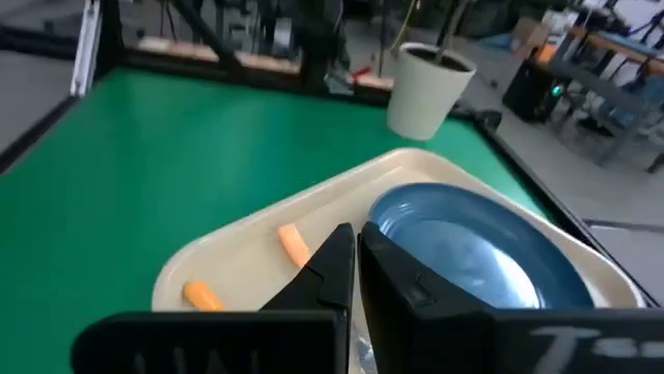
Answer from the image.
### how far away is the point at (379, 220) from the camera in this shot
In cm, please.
37.9 cm

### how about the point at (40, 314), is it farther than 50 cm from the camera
No

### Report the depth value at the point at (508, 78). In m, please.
4.291 m

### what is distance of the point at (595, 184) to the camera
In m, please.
2.596 m

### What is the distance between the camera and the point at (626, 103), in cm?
276.4 cm

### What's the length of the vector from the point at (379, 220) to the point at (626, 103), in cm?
344.3 cm

